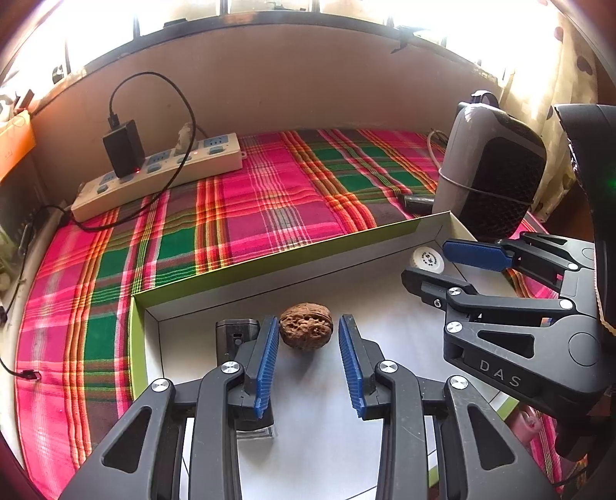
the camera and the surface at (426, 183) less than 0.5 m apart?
yes
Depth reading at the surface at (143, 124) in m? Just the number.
0.256
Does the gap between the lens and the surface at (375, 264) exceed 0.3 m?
no
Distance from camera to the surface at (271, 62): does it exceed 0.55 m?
no
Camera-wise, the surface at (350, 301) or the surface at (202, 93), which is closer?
surface at (350, 301)
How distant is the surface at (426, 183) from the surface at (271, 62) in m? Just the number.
0.289
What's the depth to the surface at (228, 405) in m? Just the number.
0.061
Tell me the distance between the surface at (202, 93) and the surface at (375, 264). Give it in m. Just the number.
0.342
